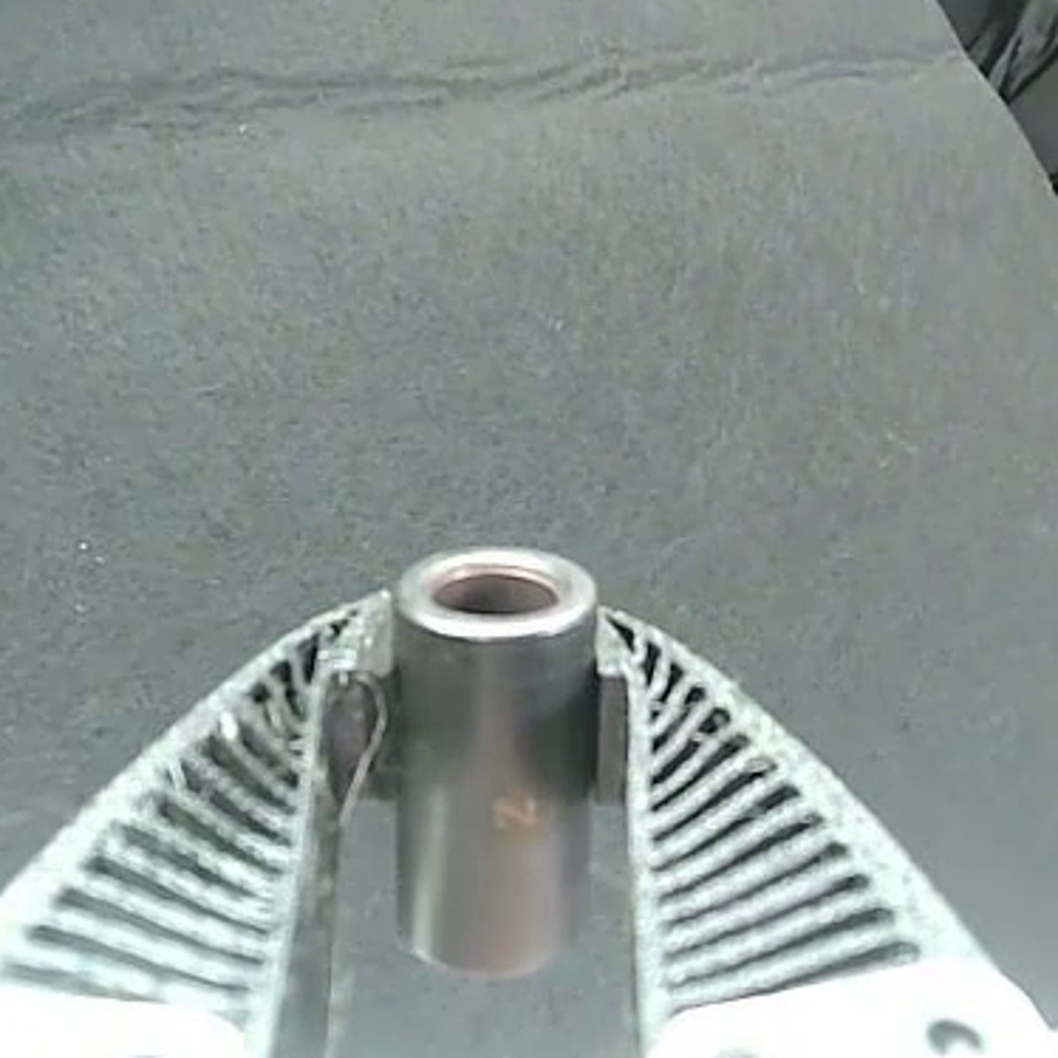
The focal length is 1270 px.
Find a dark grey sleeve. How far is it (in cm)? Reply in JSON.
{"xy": [490, 753], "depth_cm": 12.4}
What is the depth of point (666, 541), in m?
0.341
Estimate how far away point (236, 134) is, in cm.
32.8
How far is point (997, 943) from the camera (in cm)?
33.9
